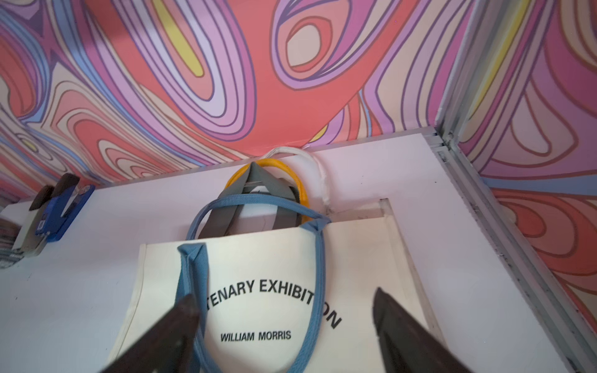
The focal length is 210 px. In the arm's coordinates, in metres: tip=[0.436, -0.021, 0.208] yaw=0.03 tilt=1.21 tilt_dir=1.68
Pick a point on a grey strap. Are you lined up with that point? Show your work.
Grey strap: pixel (255, 180)
Where the gripper would land, going straight down: (319, 351)
Error right in the picture ≈ -0.098 m
Error up in the picture ≈ 0.240 m
Picture right, in the arm's axes = (cos(yaw), sin(yaw)) = (cos(0.03), sin(0.03)) = (1.000, 0.030)
Picture up, in the arm's axes = (-sin(yaw), cos(yaw)) = (-0.030, 1.000)
Move = error right × picture right + error up × picture up = -0.098 × (1.000, 0.030) + 0.240 × (-0.030, 1.000) = (-0.105, 0.237) m
New position = tip + move = (0.436, -0.021) + (-0.105, 0.237) = (0.331, 0.216) m
Distance to move = √((-0.105)² + 0.237²) = 0.259 m
Lined up (within 0.02 m)? 0.259 ≥ 0.02, so no
